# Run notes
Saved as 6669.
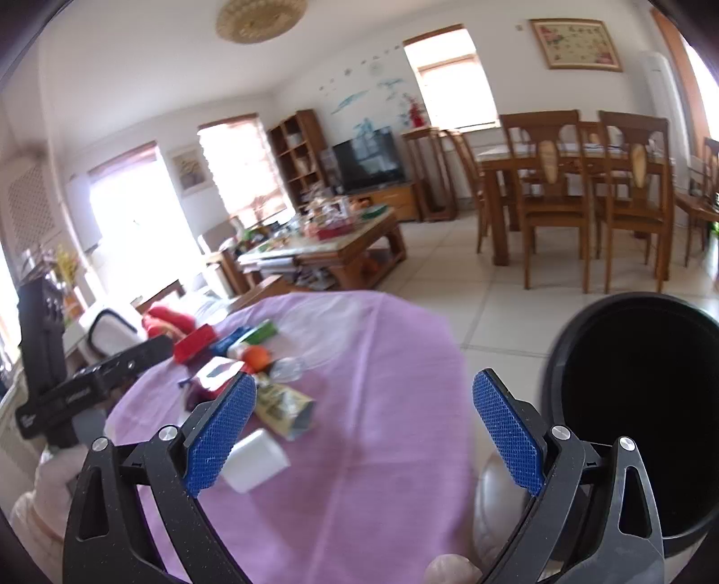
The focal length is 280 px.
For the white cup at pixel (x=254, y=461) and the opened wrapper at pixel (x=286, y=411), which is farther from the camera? The opened wrapper.
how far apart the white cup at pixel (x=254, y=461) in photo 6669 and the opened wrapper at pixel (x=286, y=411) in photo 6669 Approximately 0.2 feet.
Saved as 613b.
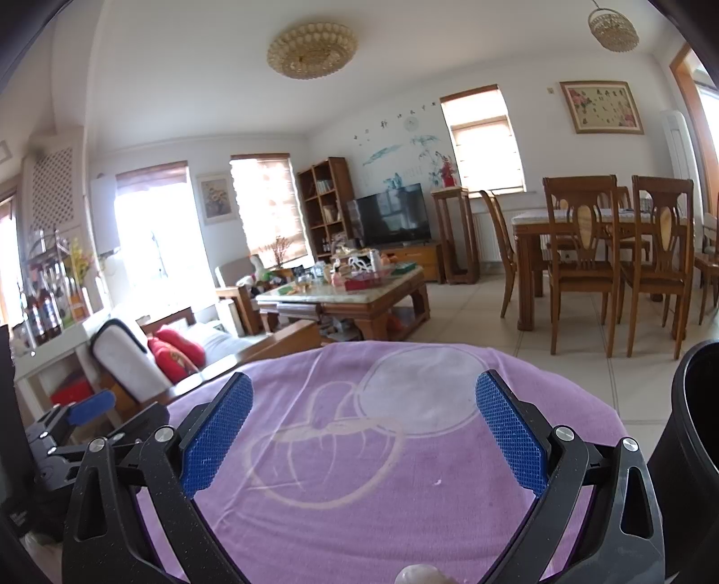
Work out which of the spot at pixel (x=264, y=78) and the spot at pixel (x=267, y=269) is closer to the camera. The spot at pixel (x=264, y=78).
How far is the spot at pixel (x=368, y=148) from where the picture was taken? Approximately 12.4 feet.
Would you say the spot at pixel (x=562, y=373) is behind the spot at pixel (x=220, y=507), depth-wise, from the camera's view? Yes.
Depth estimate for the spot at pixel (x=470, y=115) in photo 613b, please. Approximately 9.1 feet.
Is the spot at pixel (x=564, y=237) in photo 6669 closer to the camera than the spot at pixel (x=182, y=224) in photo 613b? Yes.
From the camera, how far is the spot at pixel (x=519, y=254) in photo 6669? Approximately 6.2 feet.
